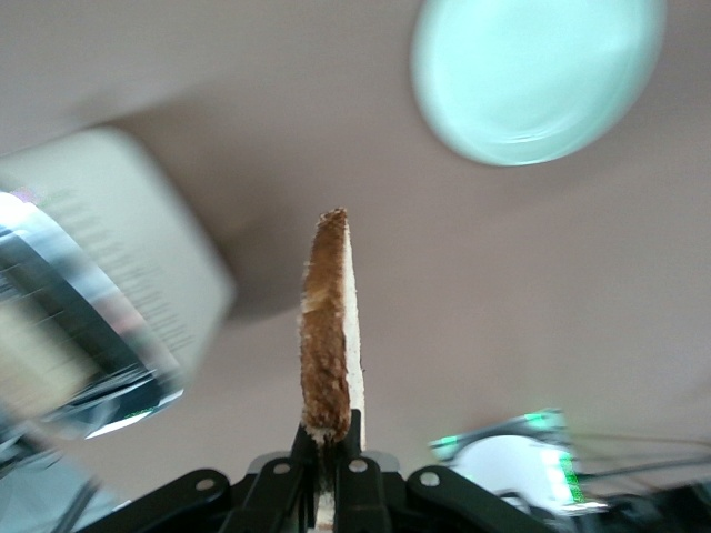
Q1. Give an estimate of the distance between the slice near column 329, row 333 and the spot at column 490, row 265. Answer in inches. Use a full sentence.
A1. The distance separating the slice near column 329, row 333 and the spot at column 490, row 265 is roughly 16.5 inches.

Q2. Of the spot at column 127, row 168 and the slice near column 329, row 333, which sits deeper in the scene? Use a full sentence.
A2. For the spot at column 127, row 168 versus the slice near column 329, row 333, the deeper object is the spot at column 127, row 168.

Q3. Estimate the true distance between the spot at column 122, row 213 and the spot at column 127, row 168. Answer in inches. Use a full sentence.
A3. The distance of the spot at column 122, row 213 from the spot at column 127, row 168 is about 2.4 inches.

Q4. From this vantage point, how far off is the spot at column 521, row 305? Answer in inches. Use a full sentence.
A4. From the lens, the spot at column 521, row 305 is about 21.3 inches away.

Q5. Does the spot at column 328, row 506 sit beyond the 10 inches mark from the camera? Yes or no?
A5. no

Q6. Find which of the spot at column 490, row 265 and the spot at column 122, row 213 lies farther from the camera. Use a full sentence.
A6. Out of the spot at column 490, row 265 and the spot at column 122, row 213, the one further from the camera is the spot at column 490, row 265.

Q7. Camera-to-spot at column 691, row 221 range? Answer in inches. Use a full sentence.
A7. The camera sees the spot at column 691, row 221 at a depth of 18.8 inches.

